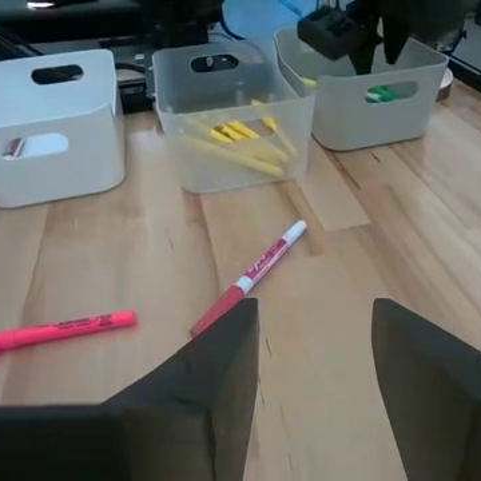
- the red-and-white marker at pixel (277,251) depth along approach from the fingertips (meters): 0.208
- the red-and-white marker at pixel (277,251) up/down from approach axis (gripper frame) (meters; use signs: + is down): 0.065
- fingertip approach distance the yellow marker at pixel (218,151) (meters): 0.291
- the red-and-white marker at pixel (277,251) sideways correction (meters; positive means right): -0.012
